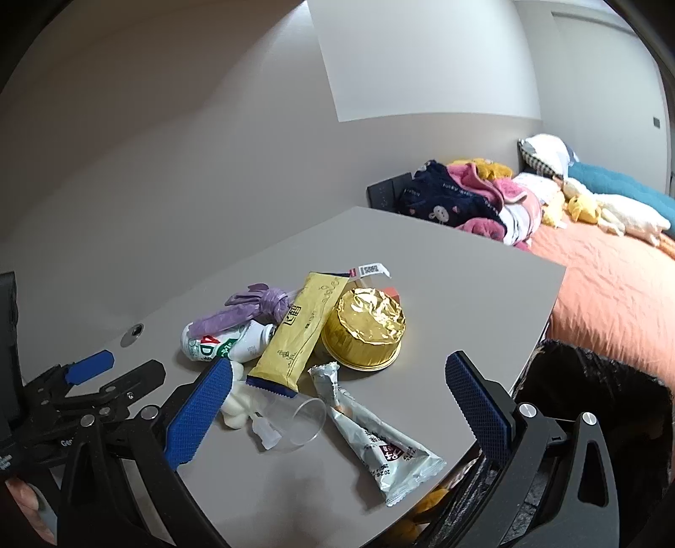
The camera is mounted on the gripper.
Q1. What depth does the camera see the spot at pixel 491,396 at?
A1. roughly 71 millimeters

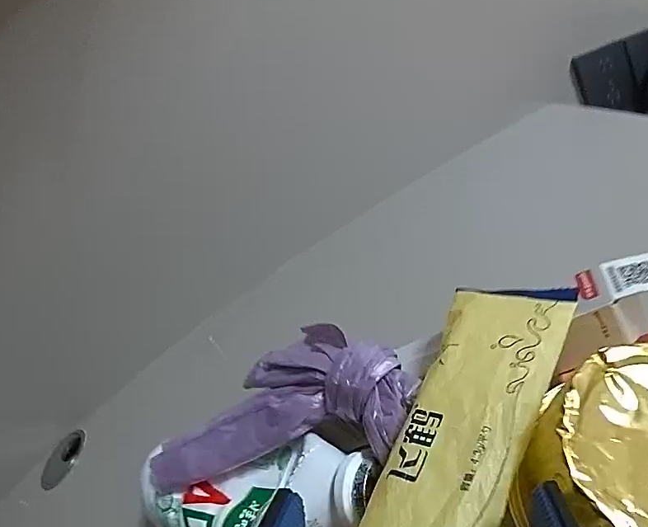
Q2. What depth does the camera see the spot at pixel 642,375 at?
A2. roughly 120 millimeters

